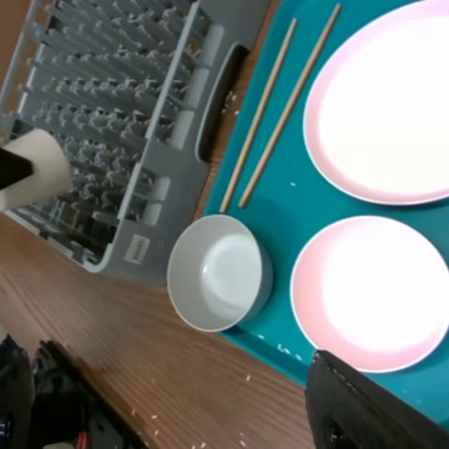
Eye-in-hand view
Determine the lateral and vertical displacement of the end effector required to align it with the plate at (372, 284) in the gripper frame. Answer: 17.2 cm right / 11.8 cm down
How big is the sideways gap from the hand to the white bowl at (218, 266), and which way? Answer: 5.7 cm right
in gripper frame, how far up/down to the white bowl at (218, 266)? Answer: 16.6 cm down
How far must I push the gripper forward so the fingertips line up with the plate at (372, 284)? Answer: ~21.7 cm
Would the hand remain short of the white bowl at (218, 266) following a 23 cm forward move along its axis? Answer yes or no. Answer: yes
